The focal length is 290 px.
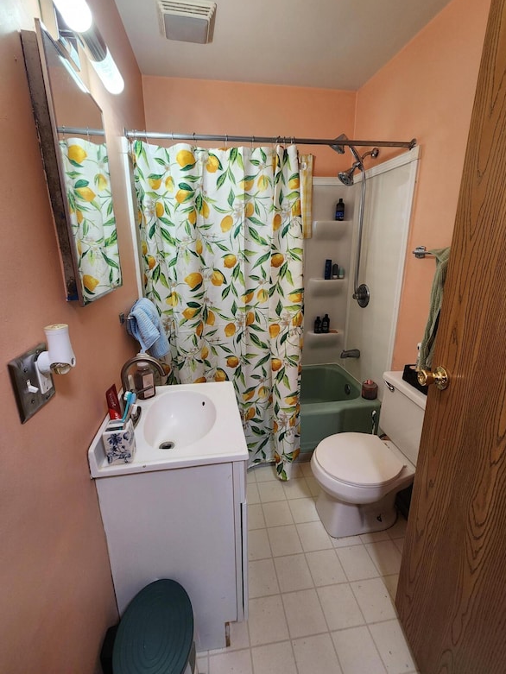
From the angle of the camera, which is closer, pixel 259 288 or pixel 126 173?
pixel 126 173

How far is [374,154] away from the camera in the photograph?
1.86m

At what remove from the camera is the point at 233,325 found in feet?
5.65

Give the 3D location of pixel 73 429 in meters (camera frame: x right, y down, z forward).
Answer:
(-0.47, 0.24, 0.76)

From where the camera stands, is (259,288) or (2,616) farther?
(259,288)

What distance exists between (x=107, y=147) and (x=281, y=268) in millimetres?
988

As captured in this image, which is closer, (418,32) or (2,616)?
(2,616)

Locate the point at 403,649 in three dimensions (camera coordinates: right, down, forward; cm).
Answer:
(57, 119, 115)

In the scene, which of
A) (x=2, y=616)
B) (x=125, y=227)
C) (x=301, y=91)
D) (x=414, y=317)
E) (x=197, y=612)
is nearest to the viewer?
(x=2, y=616)

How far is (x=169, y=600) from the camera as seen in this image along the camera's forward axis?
3.08 feet

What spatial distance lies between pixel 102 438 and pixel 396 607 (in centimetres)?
135

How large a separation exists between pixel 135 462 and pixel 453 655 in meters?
1.07

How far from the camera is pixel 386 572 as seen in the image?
141cm

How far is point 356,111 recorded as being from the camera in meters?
2.09

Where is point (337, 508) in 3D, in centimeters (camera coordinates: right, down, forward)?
(44, 90, 155)

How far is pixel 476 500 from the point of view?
734 mm

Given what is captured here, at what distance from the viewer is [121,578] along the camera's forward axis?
0.99 metres

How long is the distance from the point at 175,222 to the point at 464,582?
5.73 ft

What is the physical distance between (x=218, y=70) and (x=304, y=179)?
2.84ft

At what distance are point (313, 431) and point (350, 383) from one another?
0.61 meters

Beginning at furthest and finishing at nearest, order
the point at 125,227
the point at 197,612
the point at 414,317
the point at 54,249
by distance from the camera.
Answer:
the point at 414,317
the point at 125,227
the point at 197,612
the point at 54,249

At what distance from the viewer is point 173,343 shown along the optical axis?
170cm

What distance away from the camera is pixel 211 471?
0.93m
